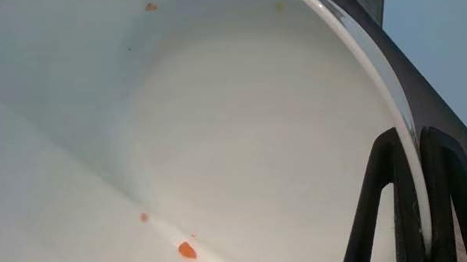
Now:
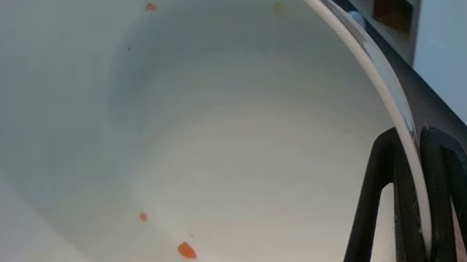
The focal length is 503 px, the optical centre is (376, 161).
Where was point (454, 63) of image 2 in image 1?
[428, 29]
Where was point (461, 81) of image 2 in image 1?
[437, 51]
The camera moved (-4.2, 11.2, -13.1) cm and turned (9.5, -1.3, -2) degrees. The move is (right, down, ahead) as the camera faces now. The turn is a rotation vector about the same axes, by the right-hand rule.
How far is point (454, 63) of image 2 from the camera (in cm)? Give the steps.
Match in image 1: (428, 29)
Lens distortion: small
With the camera's turn undone = (428, 29) rotated by (-9.5, 1.3, 2) degrees = (441, 117)
Shift in y = 117 - 63 = 54 px
Pixels from centre = 117 - 161 = -44 px
Depth = (focal length * move down - pixels from centre * move ahead) / shift = (503 * 11.2 - (-44) * (-13.1)) / 54 = (5633.6 - 576.4) / 54 = 5057.2 / 54 = 93.7 cm
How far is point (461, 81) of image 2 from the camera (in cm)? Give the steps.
Match in image 1: (437, 51)
Lens distortion: small
With the camera's turn undone = (437, 51) rotated by (-9.5, 1.3, 2) degrees = (449, 138)
Shift in y = 138 - 81 = 57 px
Pixels from centre = 138 - 161 = -23 px
Depth = (focal length * move down - pixels from centre * move ahead) / shift = (503 * 11.2 - (-23) * (-13.1)) / 57 = (5633.6 - 301.3) / 57 = 5332.3 / 57 = 93.5 cm
